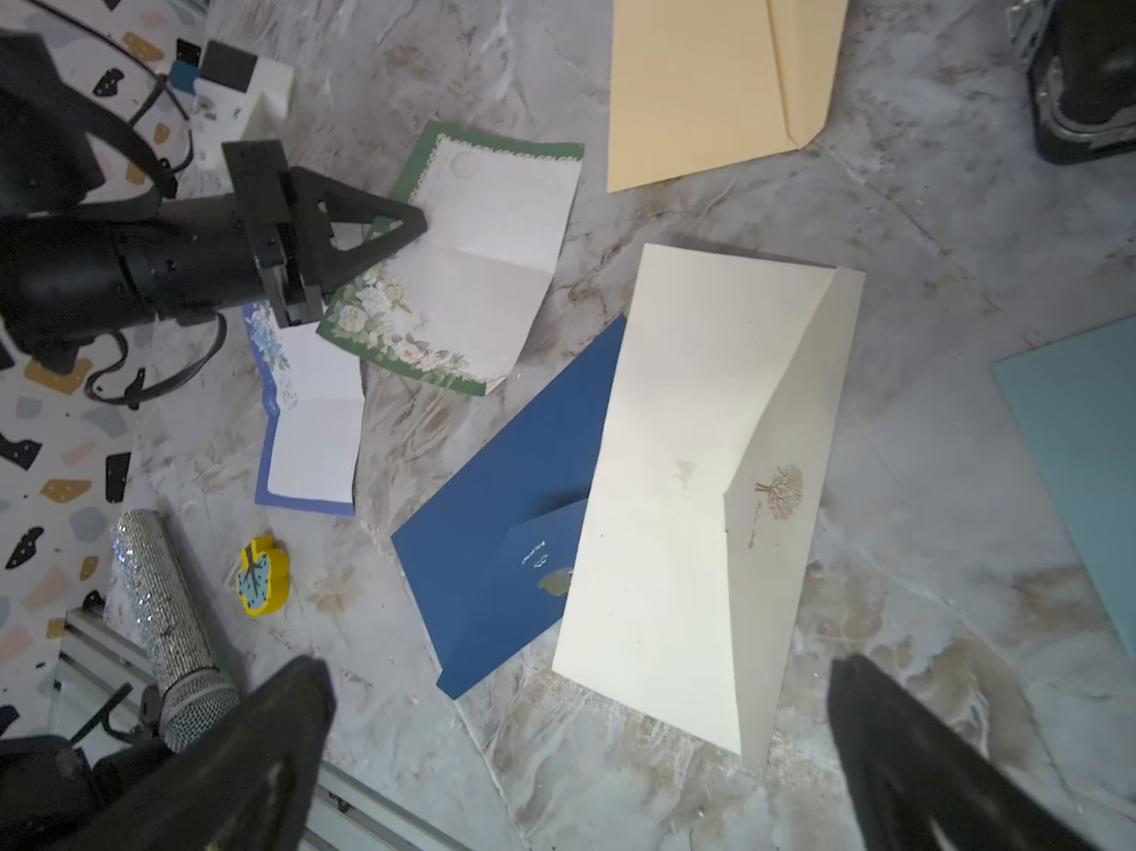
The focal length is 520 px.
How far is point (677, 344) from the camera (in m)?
0.273
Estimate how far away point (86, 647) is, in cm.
56.2
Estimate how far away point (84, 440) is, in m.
0.603
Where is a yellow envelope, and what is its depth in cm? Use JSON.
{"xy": [728, 4], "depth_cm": 29.5}
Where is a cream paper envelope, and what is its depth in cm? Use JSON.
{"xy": [739, 332], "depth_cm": 26.4}
